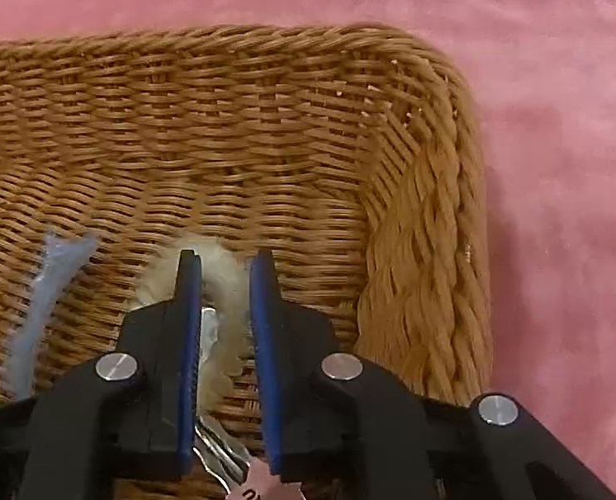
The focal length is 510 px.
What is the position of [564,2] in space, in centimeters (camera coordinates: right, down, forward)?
(16.5, -14.0, 25.9)

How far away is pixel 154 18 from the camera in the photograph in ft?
0.934

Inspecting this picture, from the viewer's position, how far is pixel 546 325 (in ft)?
0.554

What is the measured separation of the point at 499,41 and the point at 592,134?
0.075 metres

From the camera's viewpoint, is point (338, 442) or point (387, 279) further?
point (387, 279)

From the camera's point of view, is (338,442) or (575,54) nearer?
(338,442)

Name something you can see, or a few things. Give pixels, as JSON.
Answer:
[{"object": "cream furry charm", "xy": [220, 271]}]

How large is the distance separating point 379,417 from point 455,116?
10.0 centimetres

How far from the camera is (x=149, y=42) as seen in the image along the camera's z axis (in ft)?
0.588

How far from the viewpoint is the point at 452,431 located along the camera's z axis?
79mm

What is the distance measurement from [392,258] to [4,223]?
169 mm

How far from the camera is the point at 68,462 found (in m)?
0.060

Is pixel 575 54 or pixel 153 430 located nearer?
pixel 153 430

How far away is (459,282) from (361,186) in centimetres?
8.3

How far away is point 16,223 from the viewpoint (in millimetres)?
202

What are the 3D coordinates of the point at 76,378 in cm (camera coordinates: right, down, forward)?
(-3.6, 2.2, 7.5)

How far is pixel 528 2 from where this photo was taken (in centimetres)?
26.0

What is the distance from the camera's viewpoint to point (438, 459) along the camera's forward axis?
0.076m
